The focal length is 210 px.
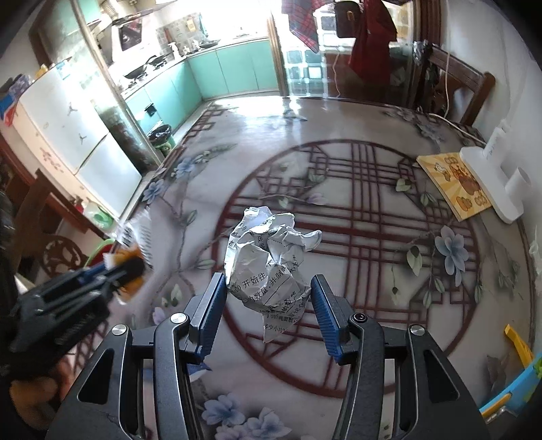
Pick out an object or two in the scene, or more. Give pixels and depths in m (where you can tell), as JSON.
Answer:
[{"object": "yellow card", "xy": [447, 186]}, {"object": "crumpled printed paper ball", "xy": [268, 261], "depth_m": 0.111}, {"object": "white stand", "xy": [491, 183]}]

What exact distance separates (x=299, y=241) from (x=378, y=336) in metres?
0.080

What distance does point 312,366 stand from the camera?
7.50 inches

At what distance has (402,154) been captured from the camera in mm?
333

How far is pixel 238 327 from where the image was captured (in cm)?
23.1

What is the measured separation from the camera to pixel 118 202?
1494 millimetres

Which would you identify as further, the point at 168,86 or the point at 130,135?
the point at 168,86

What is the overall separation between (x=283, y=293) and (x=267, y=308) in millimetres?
12

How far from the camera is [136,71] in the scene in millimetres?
1525

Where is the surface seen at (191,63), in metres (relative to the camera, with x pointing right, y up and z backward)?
(-0.972, 2.037, -1.952)

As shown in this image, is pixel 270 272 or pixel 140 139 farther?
pixel 140 139

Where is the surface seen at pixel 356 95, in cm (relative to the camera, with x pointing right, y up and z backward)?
(44.9, 63.4, -83.4)

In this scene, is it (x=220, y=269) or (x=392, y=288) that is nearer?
(x=392, y=288)

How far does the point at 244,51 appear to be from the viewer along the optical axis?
178.3 centimetres

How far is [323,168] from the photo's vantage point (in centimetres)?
34.6

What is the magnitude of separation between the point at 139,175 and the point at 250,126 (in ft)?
5.726

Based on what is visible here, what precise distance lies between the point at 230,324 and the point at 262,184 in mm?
226

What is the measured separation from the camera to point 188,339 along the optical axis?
0.222ft
